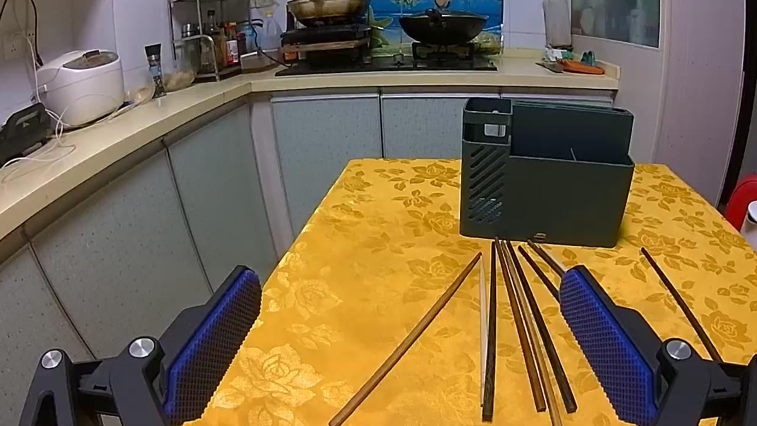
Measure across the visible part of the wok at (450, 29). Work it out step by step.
Real span: about 28.8 cm
Edges: (400, 24), (481, 32)
Span in the image = sqrt((481 - 400)^2 + (32 - 24)^2) = 81 px
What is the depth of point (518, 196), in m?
0.428
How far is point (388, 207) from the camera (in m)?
0.551
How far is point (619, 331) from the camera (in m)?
0.074
